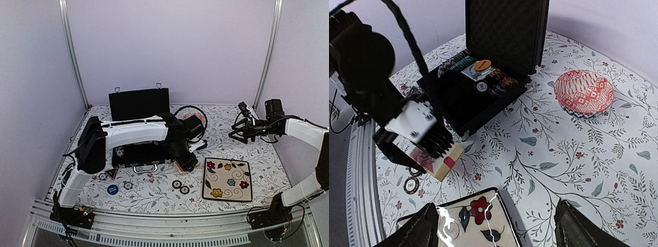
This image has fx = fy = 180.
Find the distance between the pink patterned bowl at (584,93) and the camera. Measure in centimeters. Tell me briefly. 33.6 cm from the camera.
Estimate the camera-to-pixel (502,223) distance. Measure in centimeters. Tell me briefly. Roughly 22.9 cm from the viewpoint.
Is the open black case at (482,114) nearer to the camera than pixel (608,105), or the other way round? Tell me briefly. Pixel (608,105), it seems.
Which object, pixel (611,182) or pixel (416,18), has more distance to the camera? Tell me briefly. It would be pixel (416,18).
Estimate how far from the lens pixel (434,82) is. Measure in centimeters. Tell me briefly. Pixel (434,82) sits about 50.5 cm away.
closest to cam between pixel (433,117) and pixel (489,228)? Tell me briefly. Pixel (433,117) is closer.
